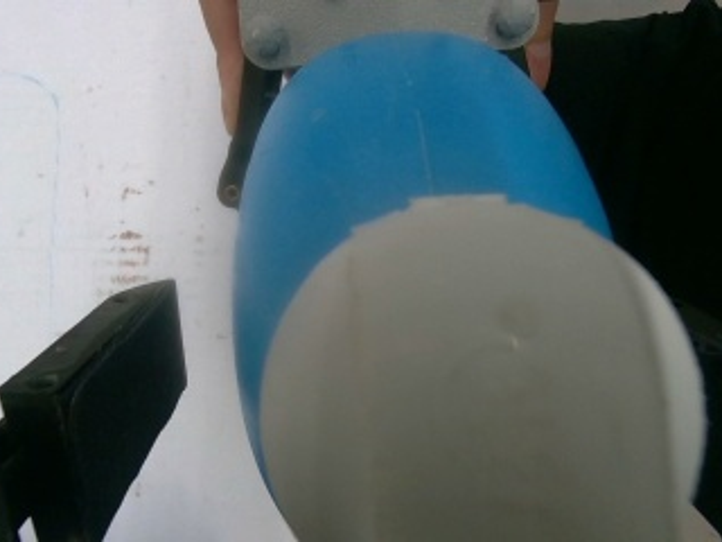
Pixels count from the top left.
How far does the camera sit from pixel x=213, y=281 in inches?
~15 in
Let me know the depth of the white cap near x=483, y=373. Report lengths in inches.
~2 in
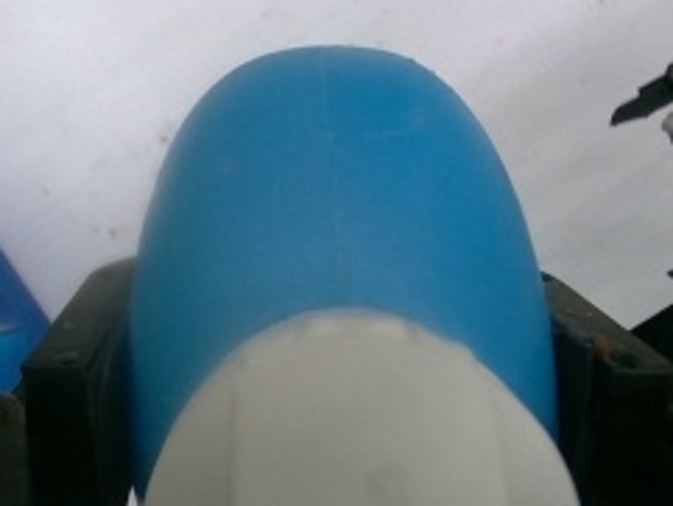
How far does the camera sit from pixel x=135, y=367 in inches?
~3 in
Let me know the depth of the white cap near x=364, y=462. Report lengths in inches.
~2 in
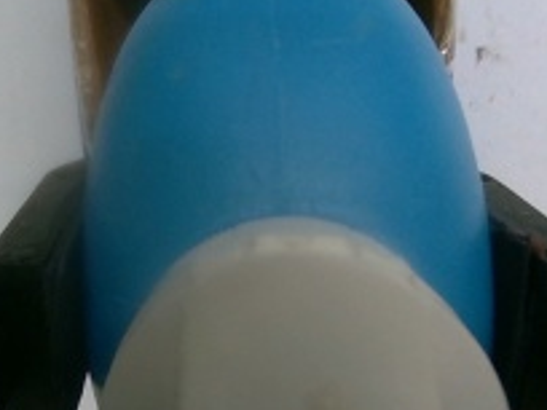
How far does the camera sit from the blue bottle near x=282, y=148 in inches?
~3 in
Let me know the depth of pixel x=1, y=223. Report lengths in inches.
~13 in
